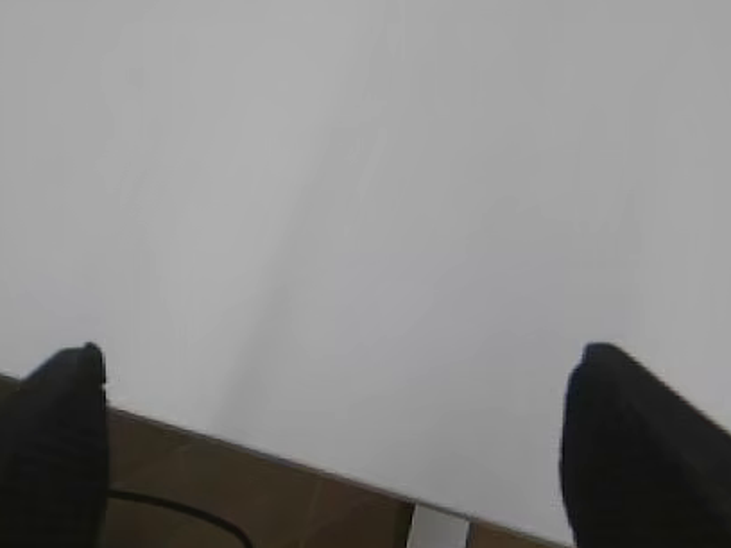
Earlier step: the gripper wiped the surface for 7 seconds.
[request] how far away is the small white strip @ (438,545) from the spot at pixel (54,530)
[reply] 1.014 meters
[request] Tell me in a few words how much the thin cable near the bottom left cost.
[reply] Can't tell from the photo
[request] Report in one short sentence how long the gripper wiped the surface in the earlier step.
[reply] The gripper wiped the surface for 7 seconds.
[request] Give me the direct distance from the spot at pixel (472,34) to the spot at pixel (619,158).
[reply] 0.082 meters
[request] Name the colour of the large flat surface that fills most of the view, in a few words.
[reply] White or light grey
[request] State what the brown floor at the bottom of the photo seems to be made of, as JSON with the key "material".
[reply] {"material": "wood or tile"}
